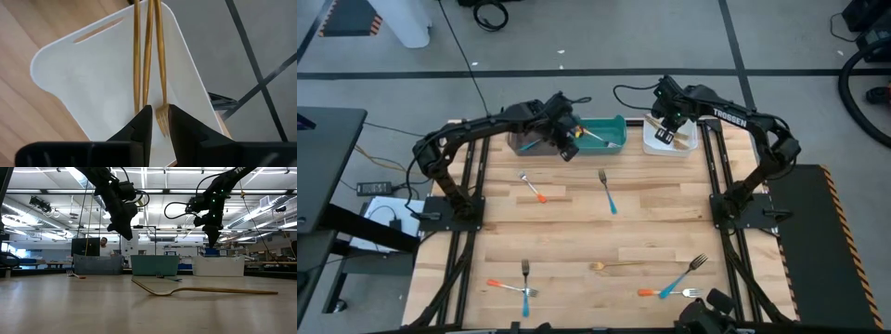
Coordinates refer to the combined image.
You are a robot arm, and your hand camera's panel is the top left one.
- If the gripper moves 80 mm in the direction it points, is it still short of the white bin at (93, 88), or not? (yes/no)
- yes
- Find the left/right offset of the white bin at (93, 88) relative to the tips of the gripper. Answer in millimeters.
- 86 mm left
